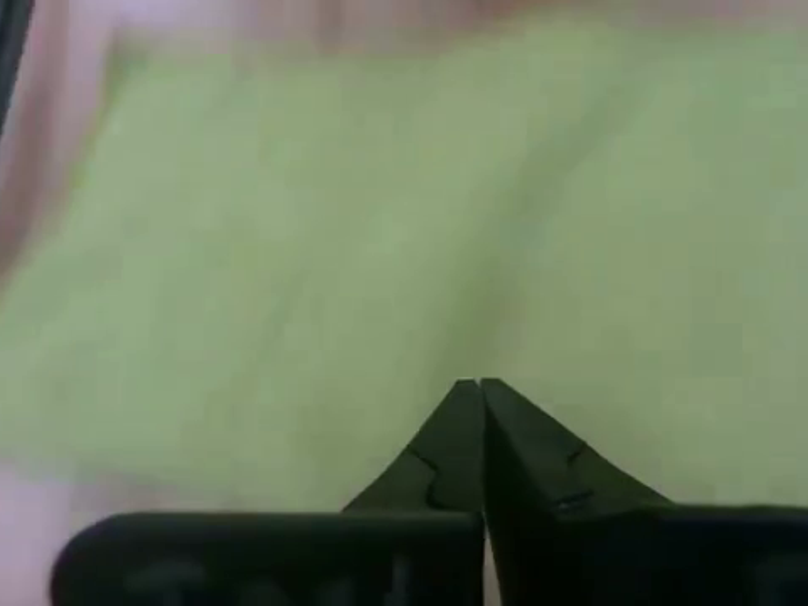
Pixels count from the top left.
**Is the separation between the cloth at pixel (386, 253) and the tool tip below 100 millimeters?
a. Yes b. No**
a. Yes

